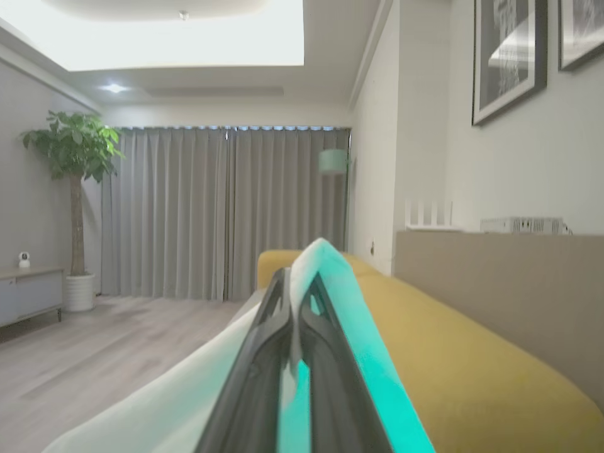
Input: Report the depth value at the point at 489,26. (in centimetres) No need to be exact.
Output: 129
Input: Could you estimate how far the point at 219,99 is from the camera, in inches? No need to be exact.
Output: 145
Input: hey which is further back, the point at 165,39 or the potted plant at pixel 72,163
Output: potted plant at pixel 72,163
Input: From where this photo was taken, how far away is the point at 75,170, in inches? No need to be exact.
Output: 118
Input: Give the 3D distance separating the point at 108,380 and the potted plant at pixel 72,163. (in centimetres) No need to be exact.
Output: 226
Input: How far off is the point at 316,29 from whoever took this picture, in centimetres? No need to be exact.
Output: 245
